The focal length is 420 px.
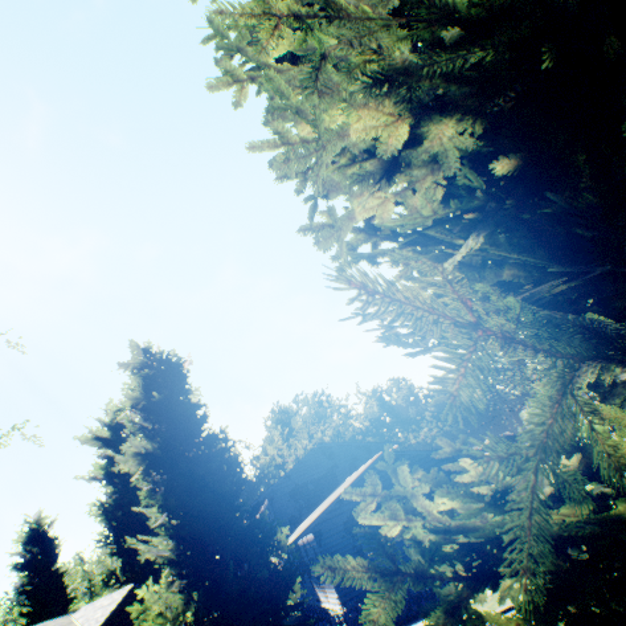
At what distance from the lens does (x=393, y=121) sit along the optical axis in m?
2.83

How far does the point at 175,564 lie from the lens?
54.1ft

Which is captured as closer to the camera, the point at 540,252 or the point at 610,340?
the point at 610,340

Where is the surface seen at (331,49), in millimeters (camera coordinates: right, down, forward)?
(115, -1695, 2903)

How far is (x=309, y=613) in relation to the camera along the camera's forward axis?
2718 cm

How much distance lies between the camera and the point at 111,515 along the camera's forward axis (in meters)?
39.1

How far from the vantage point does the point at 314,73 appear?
2.94 m

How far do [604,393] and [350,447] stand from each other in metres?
30.9

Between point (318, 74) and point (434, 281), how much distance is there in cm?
220

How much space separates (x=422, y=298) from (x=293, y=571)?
19.1 metres

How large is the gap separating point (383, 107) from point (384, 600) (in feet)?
9.94

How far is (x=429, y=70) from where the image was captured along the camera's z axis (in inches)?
110

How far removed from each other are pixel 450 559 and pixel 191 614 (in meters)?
15.5

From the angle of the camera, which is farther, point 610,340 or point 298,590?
point 298,590

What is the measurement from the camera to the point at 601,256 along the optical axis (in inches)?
129

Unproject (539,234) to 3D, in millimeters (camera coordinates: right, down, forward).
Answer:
(1674, -563, 3254)

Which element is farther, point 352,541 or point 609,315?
point 352,541

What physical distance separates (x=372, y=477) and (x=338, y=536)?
18.8 m

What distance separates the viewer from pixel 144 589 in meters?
14.9

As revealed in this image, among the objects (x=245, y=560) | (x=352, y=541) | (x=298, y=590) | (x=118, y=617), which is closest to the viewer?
(x=245, y=560)

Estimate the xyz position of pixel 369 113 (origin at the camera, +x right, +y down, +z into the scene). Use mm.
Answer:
(363, -1275, 2860)

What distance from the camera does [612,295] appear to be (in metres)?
3.26

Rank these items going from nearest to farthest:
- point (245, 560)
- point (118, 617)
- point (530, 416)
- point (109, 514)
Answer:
1. point (530, 416)
2. point (245, 560)
3. point (118, 617)
4. point (109, 514)
